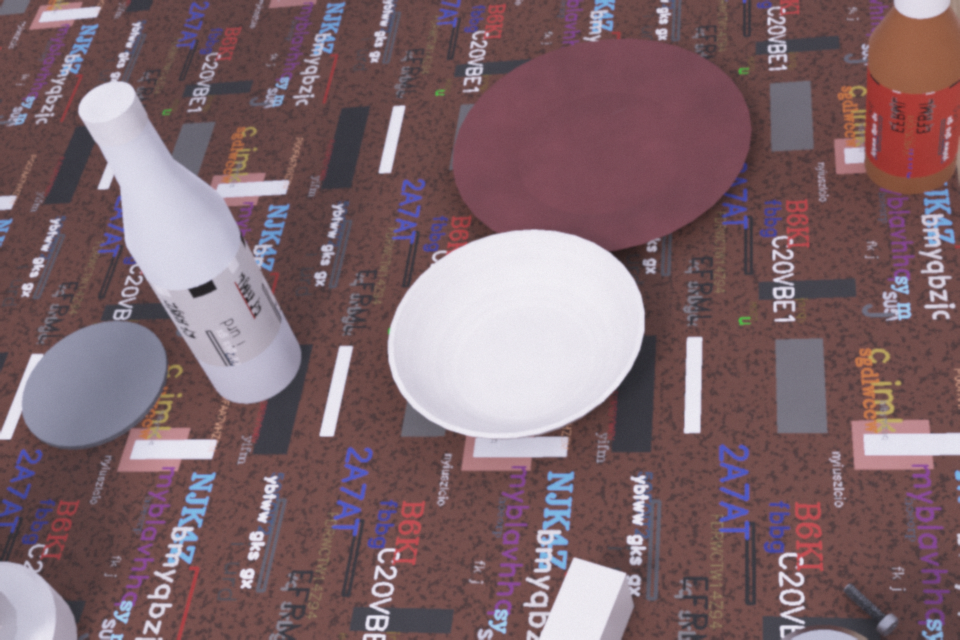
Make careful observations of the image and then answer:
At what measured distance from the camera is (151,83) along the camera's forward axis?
1050 millimetres

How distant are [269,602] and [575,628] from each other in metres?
0.187

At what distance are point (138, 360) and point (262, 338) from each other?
0.389 ft

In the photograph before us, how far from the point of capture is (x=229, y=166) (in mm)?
969

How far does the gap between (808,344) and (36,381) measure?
499 millimetres

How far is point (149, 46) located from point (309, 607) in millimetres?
551

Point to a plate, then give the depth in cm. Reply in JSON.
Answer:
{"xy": [603, 143], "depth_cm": 90.0}

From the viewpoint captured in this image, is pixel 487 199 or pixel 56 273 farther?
pixel 56 273

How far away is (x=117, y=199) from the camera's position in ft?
3.189

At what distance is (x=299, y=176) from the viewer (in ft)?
3.108

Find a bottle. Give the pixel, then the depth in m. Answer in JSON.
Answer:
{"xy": [193, 254], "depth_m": 0.722}

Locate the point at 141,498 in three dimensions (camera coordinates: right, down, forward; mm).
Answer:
(-207, 109, 799)

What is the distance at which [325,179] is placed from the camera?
94.0cm

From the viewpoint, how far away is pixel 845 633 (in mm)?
521

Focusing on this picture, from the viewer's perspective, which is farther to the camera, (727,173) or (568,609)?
(727,173)

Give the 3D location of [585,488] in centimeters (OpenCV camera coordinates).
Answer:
(6.0, 9.5, 74.1)

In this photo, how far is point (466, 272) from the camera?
32.51 inches

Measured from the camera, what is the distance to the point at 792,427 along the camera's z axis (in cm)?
73.8

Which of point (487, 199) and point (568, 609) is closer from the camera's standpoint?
point (568, 609)
